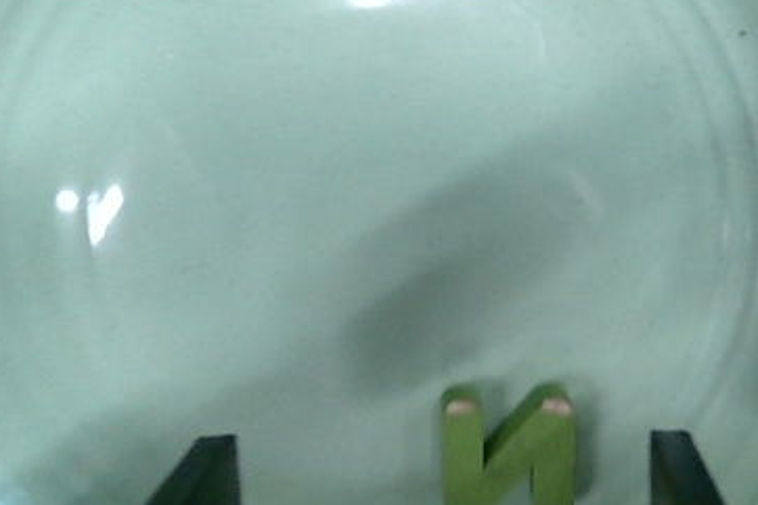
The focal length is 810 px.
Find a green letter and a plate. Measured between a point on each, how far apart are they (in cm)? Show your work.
Green letter: at (530, 445), depth ~ 17.9 cm
Plate: at (331, 68), depth ~ 16.8 cm
Gap in the image plane ~ 9.2 cm
Depth gap = 17.9 - 16.8 = 1.1 cm
Distance = sqrt(gap in the image plane**2 + depth gap**2) = sqrt(9.2**2 + 1.1**2) = 9.3 cm
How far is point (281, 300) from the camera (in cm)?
17.7
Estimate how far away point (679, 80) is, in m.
0.170
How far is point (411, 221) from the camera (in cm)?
17.5
